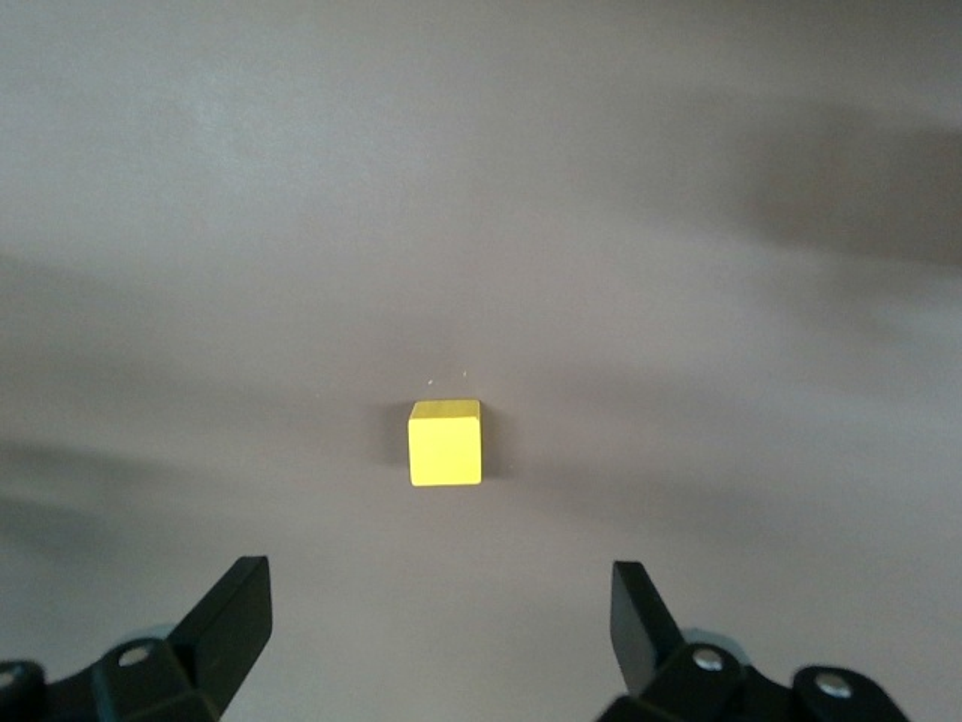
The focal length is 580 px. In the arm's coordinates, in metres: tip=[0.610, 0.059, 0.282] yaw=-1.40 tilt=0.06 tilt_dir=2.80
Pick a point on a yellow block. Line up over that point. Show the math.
Yellow block: at (442, 427)
Going straight down, the gripper lands at: (478, 378)
Gap right in the picture: about -0.023 m
Gap up in the picture: about -0.024 m
Picture right, in the arm's axes = (cos(yaw), sin(yaw)) = (cos(-1.40), sin(-1.40)) = (0.170, -0.985)
Picture up, in the arm's axes = (-sin(yaw), cos(yaw)) = (0.985, 0.170)
Move = gap right * picture right + gap up * picture up = -0.023 * (0.170, -0.985) + (-0.024) * (0.985, 0.170) = (-0.028, 0.019) m
New position = tip + move = (0.610, 0.059) + (-0.028, 0.019) = (0.582, 0.078) m
Distance to move = sqrt((-0.028)^2 + 0.019^2) = 0.034 m
Lined up before moving (within 0.02 m)? 0.034 >= 0.02, so no
